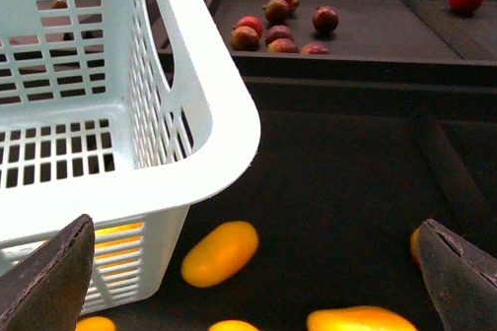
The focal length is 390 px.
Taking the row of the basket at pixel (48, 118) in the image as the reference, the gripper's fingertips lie below it.
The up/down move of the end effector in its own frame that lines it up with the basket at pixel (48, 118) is 4.0 in down.
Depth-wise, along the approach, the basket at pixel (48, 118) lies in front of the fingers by 10.7 in.
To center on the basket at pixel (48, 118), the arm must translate left.
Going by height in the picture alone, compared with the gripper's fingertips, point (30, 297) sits lower.
